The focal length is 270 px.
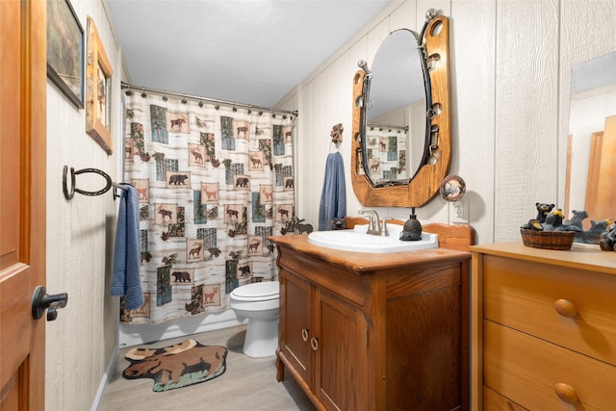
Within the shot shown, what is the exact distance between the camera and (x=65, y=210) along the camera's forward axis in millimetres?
999

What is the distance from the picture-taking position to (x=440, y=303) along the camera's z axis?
1106mm

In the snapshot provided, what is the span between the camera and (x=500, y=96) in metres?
1.15

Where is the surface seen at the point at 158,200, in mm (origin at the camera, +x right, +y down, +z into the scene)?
(-1265, -41, 2295)

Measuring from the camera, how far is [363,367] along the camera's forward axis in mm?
1006

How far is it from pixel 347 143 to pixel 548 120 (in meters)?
1.23

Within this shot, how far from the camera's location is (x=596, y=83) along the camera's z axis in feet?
2.90

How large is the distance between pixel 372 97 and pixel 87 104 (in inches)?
61.0

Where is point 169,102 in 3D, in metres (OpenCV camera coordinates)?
(-1.20, -0.90, 2.37)

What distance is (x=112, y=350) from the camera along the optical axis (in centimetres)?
195

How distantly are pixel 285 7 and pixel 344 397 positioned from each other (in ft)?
7.00

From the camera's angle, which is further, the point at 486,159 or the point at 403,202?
the point at 403,202

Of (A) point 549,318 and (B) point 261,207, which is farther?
(B) point 261,207

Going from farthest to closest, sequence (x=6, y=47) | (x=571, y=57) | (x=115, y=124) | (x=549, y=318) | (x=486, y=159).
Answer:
(x=115, y=124) > (x=486, y=159) > (x=571, y=57) > (x=549, y=318) > (x=6, y=47)

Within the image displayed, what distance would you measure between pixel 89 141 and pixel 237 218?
1.45 meters

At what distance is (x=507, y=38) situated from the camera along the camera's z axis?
43.9 inches

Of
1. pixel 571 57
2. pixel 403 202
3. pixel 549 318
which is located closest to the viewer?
pixel 549 318

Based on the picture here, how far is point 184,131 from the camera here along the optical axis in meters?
2.41

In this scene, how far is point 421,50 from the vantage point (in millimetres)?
1436

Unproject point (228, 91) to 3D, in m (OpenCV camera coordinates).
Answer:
(-0.86, -1.23, 2.95)

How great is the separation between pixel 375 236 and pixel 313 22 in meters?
1.50

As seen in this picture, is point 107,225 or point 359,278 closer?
point 359,278

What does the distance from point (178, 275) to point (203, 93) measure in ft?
6.43
